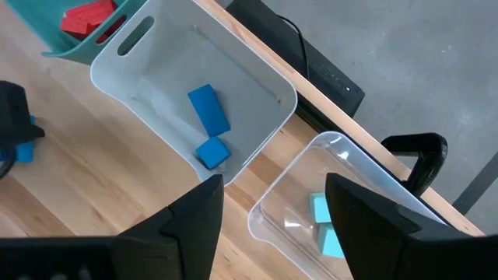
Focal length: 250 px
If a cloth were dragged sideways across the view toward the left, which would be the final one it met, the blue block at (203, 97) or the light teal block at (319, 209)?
the blue block
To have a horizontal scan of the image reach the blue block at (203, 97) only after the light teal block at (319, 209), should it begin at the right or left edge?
right
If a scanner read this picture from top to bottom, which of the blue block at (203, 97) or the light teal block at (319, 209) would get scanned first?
the blue block
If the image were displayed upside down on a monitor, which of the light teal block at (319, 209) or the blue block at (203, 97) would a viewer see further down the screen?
the blue block
